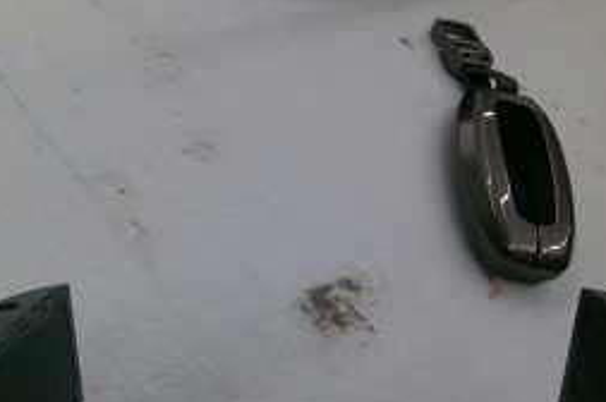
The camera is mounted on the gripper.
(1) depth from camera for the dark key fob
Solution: roughly 7.3 inches
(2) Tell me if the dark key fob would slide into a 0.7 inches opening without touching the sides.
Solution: no
